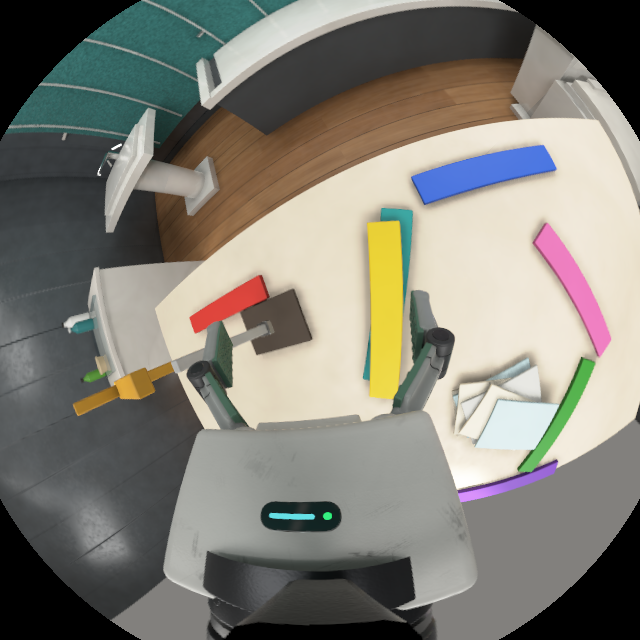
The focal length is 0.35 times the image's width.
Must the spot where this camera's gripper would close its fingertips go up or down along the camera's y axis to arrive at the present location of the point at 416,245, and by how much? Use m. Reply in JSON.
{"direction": "up", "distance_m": 0.102}

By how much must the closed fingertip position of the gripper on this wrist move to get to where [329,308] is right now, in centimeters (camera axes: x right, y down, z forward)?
(1.8, -1.7, 18.8)

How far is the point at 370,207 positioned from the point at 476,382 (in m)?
0.303

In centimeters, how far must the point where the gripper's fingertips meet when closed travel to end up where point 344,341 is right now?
19.8

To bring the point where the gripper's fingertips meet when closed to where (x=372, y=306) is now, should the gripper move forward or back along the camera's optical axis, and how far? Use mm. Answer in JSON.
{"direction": "forward", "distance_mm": 139}

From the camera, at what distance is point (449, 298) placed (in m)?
0.271

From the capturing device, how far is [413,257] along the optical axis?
0.280 m

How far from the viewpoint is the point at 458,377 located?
28.6cm

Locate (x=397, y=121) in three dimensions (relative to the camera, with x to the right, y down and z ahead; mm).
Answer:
(411, -1054, 785)

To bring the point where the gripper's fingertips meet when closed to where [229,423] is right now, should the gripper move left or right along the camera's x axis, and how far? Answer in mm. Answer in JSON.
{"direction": "left", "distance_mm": 36}

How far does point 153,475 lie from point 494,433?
2.054 meters

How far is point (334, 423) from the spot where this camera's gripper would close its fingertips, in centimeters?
10.1

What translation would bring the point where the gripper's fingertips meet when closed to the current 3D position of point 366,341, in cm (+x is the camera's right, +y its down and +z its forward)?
(7.5, 3.4, 17.6)

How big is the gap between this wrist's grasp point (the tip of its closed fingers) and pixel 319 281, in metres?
0.195

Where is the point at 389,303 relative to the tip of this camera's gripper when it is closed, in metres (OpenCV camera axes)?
(0.096, -0.021, 0.128)

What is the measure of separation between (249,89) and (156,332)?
1.385 m

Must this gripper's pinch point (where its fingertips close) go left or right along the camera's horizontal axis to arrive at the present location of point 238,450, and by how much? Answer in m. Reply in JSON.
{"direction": "left", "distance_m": 0.021}

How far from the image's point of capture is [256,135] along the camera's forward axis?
3.626 ft

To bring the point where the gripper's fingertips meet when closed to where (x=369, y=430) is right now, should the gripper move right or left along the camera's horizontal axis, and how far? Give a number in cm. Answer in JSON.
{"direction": "right", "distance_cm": 1.7}

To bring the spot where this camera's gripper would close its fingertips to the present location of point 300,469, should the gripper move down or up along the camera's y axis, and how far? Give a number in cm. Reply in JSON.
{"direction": "down", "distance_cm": 3.9}
